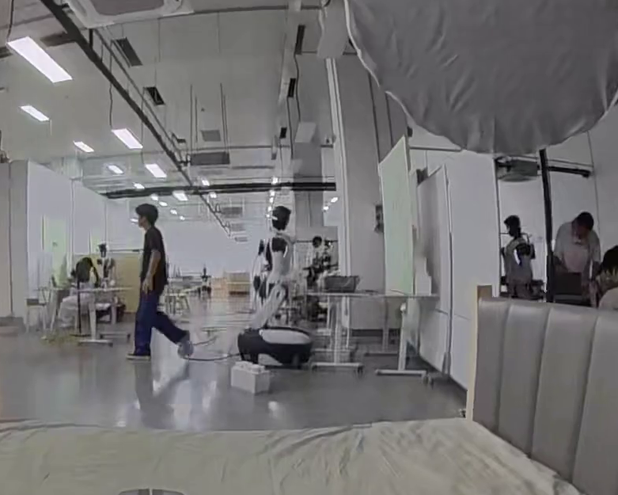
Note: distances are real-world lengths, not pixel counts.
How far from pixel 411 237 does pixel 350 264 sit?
2042mm

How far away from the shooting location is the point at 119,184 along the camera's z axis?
7406 millimetres

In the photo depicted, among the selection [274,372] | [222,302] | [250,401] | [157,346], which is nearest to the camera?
[250,401]

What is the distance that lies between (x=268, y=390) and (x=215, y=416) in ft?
2.411

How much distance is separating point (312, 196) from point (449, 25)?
6.592m

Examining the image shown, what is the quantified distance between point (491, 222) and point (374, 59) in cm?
181.7

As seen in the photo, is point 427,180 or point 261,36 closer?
point 427,180

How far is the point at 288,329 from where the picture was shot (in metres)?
4.282

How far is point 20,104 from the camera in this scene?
6867mm

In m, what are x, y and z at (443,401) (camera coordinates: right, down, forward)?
(1.027, 1.050, 3.120)

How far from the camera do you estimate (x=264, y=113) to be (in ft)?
27.205

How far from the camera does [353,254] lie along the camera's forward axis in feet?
20.207

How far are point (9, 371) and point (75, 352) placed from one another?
44.80 inches

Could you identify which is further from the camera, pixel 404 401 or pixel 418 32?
pixel 404 401

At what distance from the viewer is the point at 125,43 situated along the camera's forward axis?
6.740 metres

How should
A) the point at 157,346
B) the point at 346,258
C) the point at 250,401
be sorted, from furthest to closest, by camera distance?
the point at 346,258
the point at 157,346
the point at 250,401

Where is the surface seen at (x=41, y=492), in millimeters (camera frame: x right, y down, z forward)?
(-481, 469, 653)

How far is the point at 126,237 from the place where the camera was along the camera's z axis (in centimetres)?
731.2

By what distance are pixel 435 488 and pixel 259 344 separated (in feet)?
11.089

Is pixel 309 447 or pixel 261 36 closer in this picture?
pixel 309 447

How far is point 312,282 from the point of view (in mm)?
4635

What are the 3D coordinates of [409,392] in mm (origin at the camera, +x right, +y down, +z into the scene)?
(829, 1079, 3403)

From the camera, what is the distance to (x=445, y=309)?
12.443 ft
